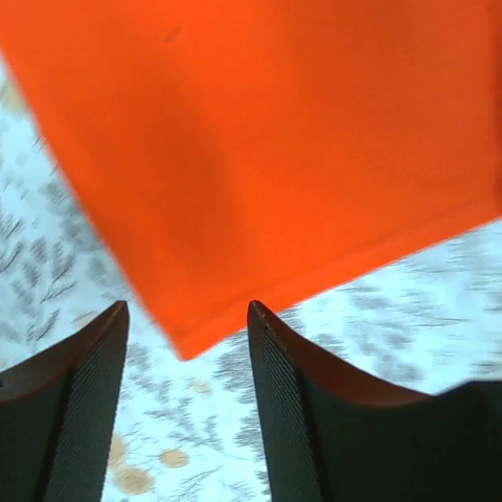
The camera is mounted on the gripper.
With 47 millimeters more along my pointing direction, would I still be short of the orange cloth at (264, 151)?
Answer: Yes
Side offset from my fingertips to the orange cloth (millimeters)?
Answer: Right: 41 millimeters
